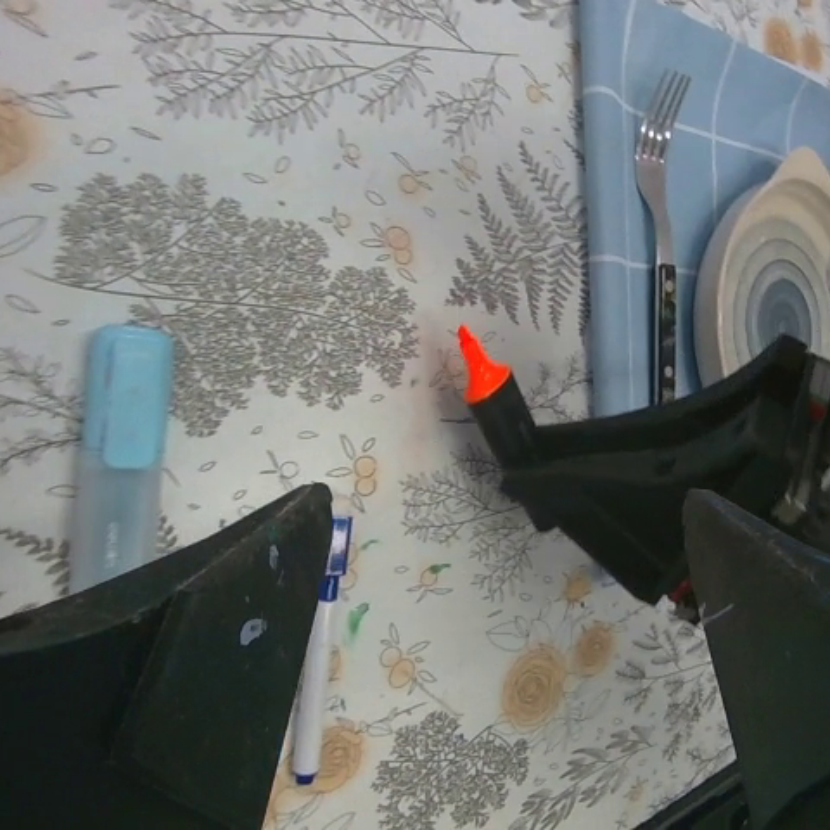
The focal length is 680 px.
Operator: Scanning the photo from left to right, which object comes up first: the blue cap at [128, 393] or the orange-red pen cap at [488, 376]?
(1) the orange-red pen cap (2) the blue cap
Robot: (2) the blue cap
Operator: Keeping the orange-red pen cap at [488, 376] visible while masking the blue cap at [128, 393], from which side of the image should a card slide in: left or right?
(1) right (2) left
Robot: (2) left
